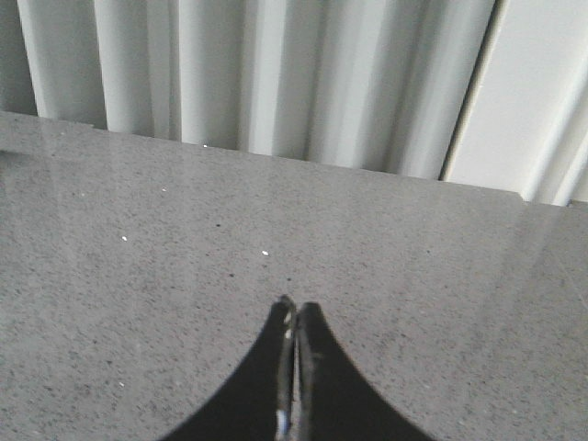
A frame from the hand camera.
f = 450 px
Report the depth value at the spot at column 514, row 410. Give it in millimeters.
365 mm
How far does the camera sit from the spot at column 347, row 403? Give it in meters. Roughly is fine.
0.07 m
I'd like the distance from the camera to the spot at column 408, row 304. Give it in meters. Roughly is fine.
0.46 m
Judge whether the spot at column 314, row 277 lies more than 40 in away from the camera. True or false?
false
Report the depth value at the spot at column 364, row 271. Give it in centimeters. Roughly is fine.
49 cm
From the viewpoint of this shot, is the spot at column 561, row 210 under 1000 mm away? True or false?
true
